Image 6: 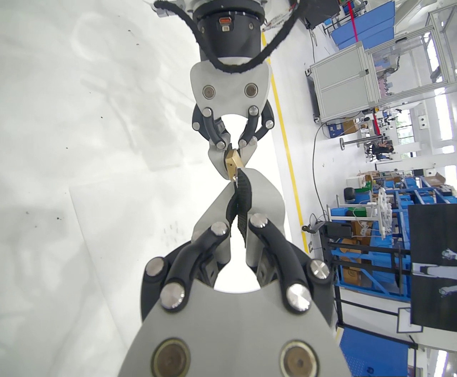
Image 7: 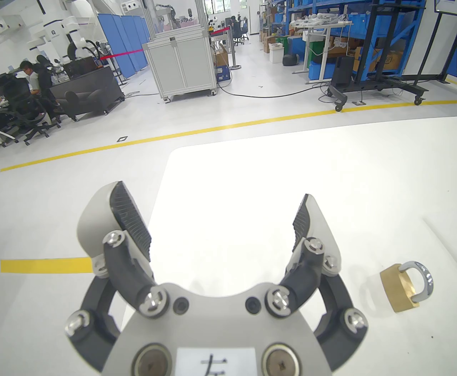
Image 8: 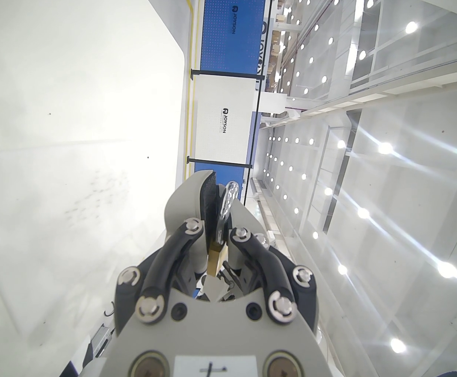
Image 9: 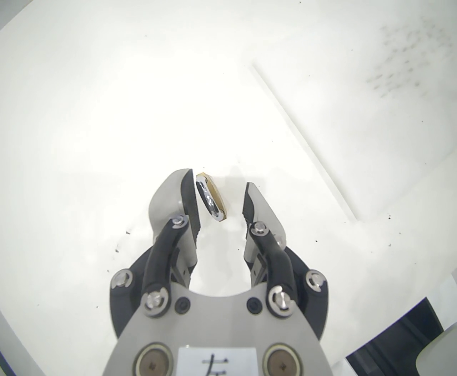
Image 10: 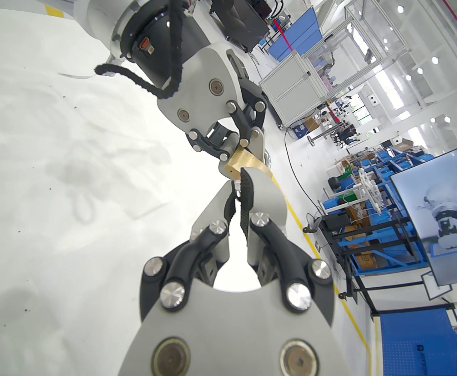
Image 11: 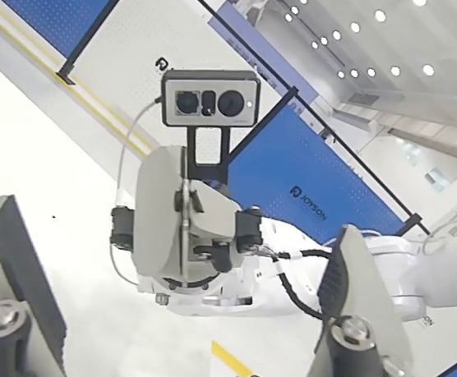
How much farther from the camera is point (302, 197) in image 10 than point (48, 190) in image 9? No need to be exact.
2.4 metres.
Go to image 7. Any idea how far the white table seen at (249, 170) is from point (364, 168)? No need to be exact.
0.2 metres.
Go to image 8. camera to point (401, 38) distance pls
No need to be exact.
5.5 metres.
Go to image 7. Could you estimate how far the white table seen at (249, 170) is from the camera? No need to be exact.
0.4 metres.
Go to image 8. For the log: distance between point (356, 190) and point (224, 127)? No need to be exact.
7.4 metres.
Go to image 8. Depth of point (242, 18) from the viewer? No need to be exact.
2.5 metres.
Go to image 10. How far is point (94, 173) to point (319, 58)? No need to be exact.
3.5 metres.
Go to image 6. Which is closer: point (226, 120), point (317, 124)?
Point (226, 120).
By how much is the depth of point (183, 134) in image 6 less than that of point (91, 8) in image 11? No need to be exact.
2.7 metres.
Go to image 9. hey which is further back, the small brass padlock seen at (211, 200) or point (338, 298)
Point (338, 298).
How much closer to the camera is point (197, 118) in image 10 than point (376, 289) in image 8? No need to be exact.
5.8 metres.
